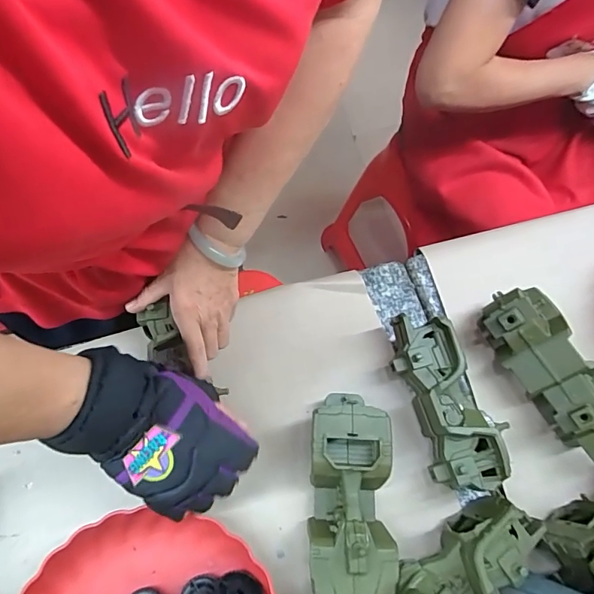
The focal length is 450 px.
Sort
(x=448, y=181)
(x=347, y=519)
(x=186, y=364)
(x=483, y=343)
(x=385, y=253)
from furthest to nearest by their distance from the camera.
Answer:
(x=385, y=253) → (x=448, y=181) → (x=483, y=343) → (x=186, y=364) → (x=347, y=519)

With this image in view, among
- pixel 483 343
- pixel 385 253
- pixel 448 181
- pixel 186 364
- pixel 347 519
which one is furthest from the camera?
pixel 385 253

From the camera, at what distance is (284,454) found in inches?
19.20

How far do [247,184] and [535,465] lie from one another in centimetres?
42.9

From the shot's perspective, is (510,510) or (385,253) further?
(385,253)

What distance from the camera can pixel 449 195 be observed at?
80.3 cm

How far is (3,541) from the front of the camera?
17.06 inches

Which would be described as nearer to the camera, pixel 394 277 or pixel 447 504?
pixel 447 504

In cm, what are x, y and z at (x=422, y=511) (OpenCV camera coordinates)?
(13.1, 22.7, 48.2)

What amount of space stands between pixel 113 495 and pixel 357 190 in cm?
87.8

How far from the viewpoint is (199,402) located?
37.6 centimetres

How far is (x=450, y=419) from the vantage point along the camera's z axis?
0.473m

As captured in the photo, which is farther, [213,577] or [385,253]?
[385,253]

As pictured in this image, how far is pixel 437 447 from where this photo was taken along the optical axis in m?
0.465

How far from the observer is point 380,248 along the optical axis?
1468 mm

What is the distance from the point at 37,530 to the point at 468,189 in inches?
30.62

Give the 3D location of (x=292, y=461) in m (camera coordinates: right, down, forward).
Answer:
(-0.006, 0.179, 0.486)

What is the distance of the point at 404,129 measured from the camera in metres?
0.895

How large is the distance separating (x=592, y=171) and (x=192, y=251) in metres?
0.754

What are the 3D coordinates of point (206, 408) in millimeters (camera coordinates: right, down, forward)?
(-78, 96, 378)

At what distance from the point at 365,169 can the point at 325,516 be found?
2.659 ft

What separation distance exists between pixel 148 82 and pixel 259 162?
214mm

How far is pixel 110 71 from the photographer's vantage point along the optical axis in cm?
16.3
